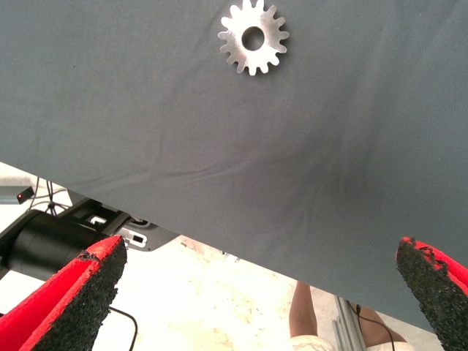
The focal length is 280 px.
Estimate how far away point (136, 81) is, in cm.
24.6
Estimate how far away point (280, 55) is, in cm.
22.5
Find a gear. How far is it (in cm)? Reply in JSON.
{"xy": [249, 17], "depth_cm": 18.9}
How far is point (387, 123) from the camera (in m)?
0.242
